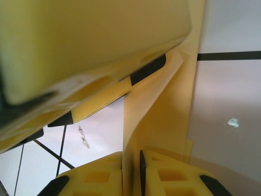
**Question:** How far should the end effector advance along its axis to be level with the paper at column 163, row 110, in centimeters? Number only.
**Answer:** 1.4

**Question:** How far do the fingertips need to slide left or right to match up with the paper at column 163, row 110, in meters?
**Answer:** 0.017 right

